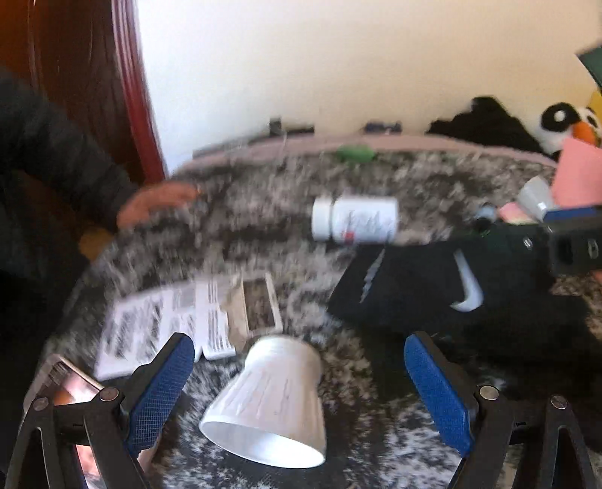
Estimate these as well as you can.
Input: Is there a printed leaflet in this image? True or false?
Output: true
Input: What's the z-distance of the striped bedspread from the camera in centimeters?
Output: not in the image
Input: Work out how far the white pill bottle is from the camera's viewpoint. (Unit: centimeters)
Output: 23.7 centimetres
Input: What is the depth value of the spot at <464, 204> in centimeters?
Output: 30.7 centimetres
